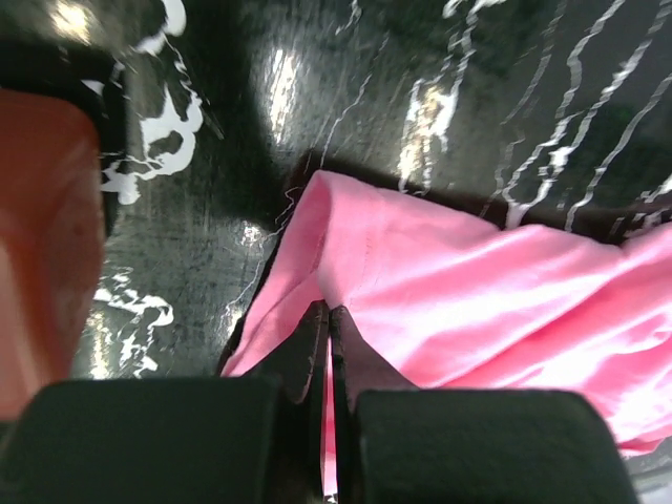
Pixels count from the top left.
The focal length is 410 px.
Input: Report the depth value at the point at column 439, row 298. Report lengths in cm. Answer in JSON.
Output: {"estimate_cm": 18.4}
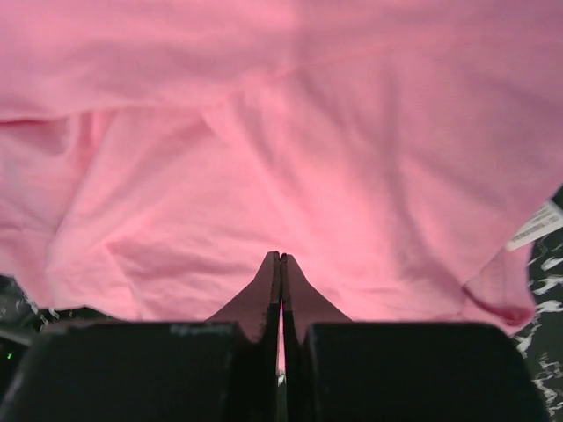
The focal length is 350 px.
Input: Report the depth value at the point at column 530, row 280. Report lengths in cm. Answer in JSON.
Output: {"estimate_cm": 20.1}
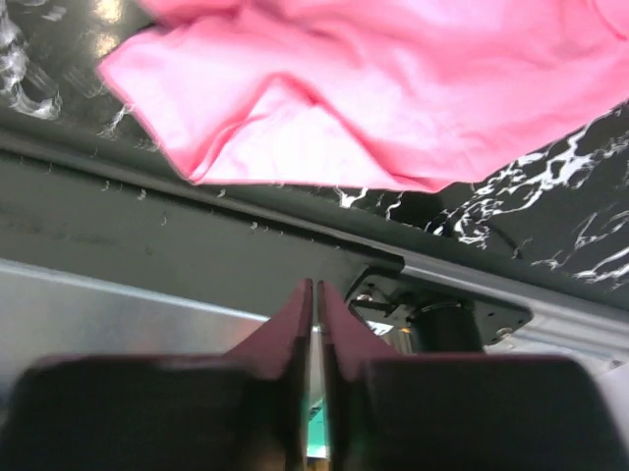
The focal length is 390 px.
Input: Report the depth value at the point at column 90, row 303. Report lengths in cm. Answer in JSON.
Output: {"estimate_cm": 37.2}
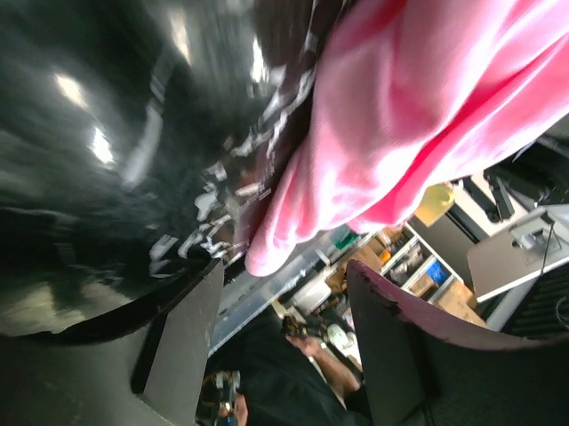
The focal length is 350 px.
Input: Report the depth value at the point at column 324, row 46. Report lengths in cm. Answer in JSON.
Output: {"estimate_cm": 7.5}
